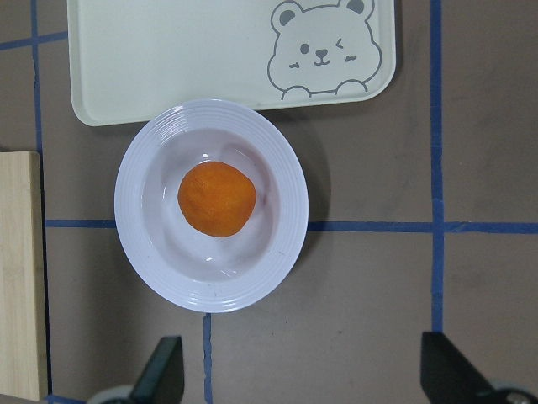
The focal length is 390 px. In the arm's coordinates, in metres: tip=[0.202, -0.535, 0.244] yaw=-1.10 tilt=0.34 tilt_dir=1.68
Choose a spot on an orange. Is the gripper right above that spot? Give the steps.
Orange: at (215, 194)
Spot straight below the gripper: (359, 263)
Offset right in the image ≈ -0.123 m
Offset up in the image ≈ 0.072 m
Image right, in the arm's axes = (cos(yaw), sin(yaw)) = (cos(-1.10), sin(-1.10)) = (0.454, -0.891)
Image up, in the arm's axes = (-sin(yaw), cos(yaw)) = (0.891, 0.454)
Move = offset right × image right + offset up × image up = -0.123 × (0.454, -0.891) + 0.072 × (0.891, 0.454) = (0.008, 0.142) m
Goal = tip + move = (0.202, -0.535) + (0.008, 0.142) = (0.210, -0.393) m
Length of the move = √(0.008² + 0.142²) = 0.142 m
Lined up (within 0.02 m)? 0.142 ≥ 0.02, so no
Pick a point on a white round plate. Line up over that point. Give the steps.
White round plate: at (206, 273)
Spot straight below the gripper: (359, 263)
Offset right in the image ≈ -0.164 m
Offset up in the image ≈ -0.013 m
Image right, in the arm's axes = (cos(yaw), sin(yaw)) = (cos(-1.10), sin(-1.10)) = (0.454, -0.891)
Image up, in the arm's axes = (-sin(yaw), cos(yaw)) = (0.891, 0.454)
Move = offset right × image right + offset up × image up = -0.164 × (0.454, -0.891) + (-0.013) × (0.891, 0.454) = (-0.086, 0.140) m
Goal = tip + move = (0.202, -0.535) + (-0.086, 0.140) = (0.116, -0.395) m
Length of the move = √((-0.086)² + 0.140²) = 0.164 m
Already lined up (within 0.02 m)? 0.164 ≥ 0.02, so no
